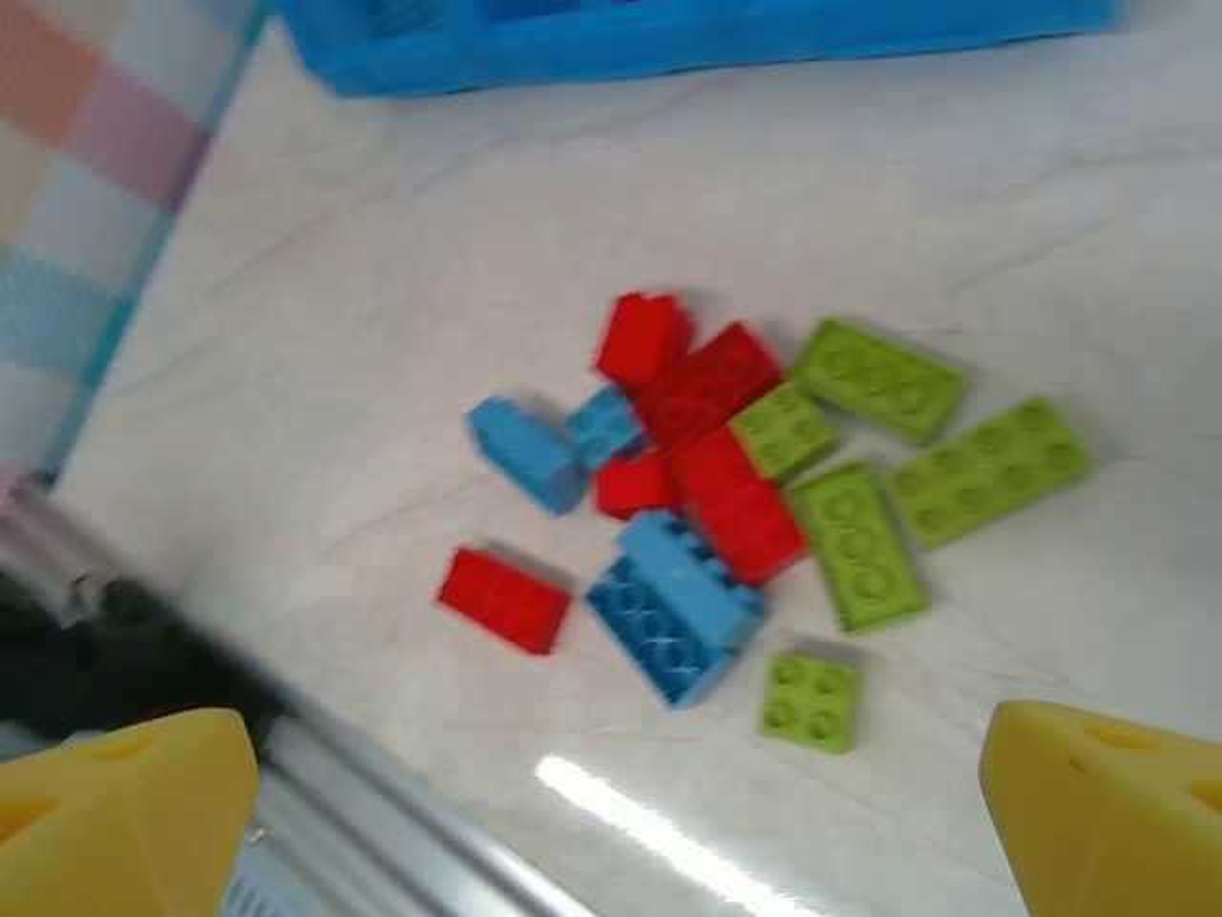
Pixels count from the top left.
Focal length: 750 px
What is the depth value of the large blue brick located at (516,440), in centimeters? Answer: 35.8 centimeters.
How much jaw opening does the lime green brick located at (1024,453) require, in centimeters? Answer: Somewhere near 3.2 centimeters.
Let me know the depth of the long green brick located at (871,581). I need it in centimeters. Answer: Estimated at 28.7 centimeters.
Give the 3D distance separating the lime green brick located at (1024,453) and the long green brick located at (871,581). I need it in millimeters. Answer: I get 71 millimeters.
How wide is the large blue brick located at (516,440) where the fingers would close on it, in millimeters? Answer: Maybe 31 millimeters.
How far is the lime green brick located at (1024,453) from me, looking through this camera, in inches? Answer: The lime green brick located at (1024,453) sits about 10.4 inches away.
